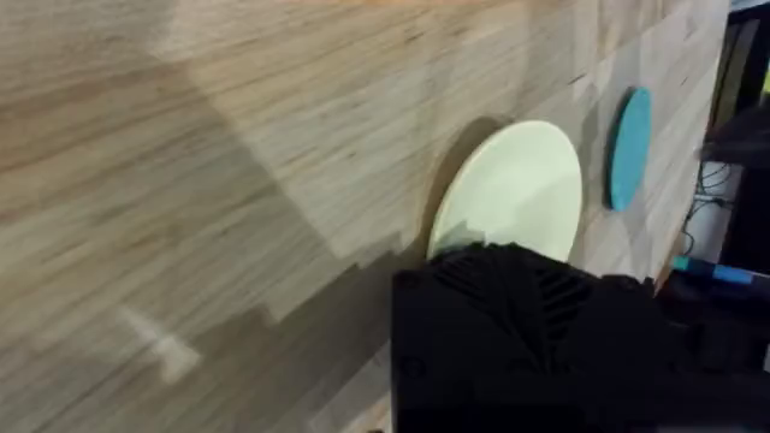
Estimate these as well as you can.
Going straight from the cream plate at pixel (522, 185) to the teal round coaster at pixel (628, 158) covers 0.28m.
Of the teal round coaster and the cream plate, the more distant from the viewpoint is the teal round coaster.
